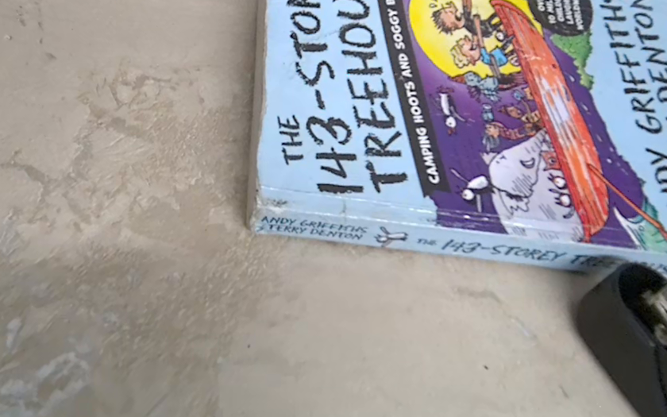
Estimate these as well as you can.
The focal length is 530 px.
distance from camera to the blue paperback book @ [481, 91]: 9 inches.
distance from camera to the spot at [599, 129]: 10 inches.
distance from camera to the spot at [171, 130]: 8 inches.
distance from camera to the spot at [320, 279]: 8 inches.
